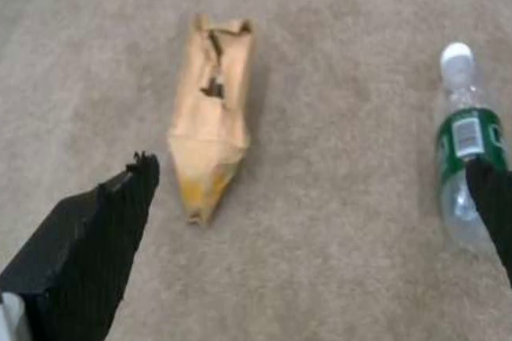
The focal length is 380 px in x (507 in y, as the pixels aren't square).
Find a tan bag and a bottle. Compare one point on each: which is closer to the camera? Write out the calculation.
Tan bag: at (209, 135), depth ≈ 37.5 cm
Bottle: at (470, 133), depth ≈ 32.1 cm
Comparison: 32.1 < 37.5
Closer: bottle
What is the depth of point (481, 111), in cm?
32.9
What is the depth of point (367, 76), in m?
0.450
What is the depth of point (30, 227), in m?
0.415
